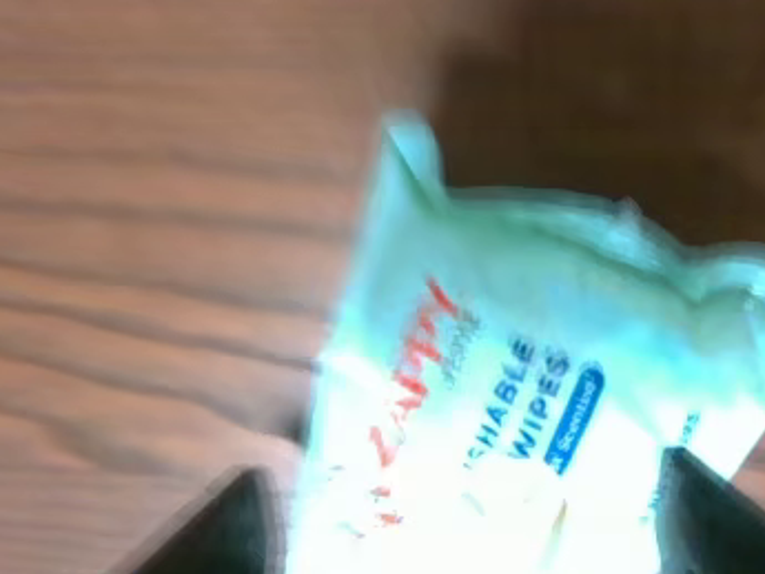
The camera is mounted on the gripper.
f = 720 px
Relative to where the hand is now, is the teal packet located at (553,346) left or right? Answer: right
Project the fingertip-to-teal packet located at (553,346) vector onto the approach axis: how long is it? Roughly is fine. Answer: 2 centimetres
